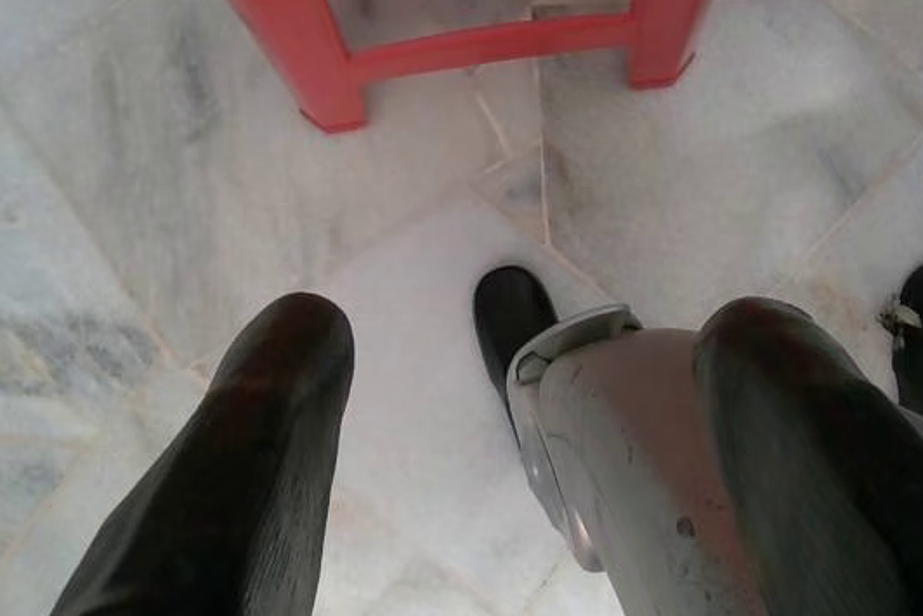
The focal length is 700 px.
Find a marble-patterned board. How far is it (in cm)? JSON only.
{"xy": [694, 191], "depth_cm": 61.5}
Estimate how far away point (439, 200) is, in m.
0.623
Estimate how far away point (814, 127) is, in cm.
60.9
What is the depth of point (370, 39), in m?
0.617
